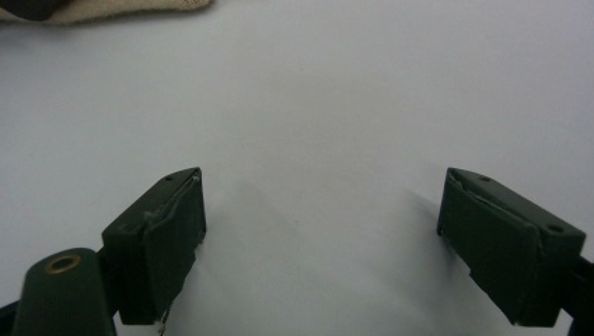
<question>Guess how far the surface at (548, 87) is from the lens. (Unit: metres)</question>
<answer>0.141 metres</answer>
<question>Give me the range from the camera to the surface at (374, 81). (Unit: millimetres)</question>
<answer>139 millimetres</answer>
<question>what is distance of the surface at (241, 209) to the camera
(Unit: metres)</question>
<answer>0.110 metres</answer>
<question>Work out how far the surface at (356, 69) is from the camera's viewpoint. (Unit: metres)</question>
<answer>0.142 metres</answer>
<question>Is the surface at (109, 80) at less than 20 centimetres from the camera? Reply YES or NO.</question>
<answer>YES</answer>
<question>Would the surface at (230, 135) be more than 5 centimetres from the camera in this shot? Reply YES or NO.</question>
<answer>YES</answer>
